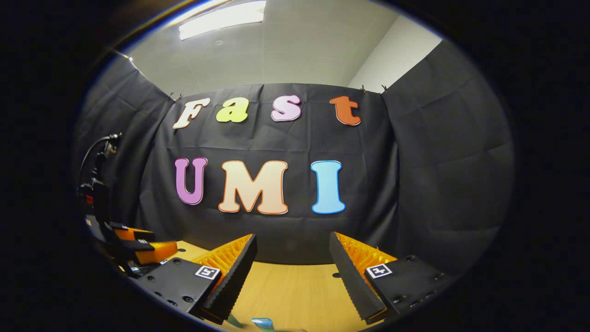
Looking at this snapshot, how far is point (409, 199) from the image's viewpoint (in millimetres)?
668

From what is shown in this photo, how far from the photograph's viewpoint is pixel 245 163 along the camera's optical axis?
77.4 cm

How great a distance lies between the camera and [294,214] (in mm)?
714

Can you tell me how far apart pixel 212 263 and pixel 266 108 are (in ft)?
3.309

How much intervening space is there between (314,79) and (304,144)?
210.7 centimetres

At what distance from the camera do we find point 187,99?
0.951 meters

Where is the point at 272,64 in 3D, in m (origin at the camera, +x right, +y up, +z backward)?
(-0.353, 1.874, -1.729)

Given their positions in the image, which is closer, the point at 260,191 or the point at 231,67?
the point at 260,191

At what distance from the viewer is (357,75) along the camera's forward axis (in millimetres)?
1806

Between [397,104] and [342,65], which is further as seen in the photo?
[342,65]

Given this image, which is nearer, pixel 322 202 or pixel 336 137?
pixel 322 202

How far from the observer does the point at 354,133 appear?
33.67 inches

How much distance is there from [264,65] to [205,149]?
1.972 metres

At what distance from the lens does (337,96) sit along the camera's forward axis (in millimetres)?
943

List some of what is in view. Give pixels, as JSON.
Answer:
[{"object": "table", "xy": [295, 290]}]

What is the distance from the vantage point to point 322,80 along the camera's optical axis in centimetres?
214.1

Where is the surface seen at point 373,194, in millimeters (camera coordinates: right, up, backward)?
(448, -159, -749)

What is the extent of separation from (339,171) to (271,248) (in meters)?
0.594
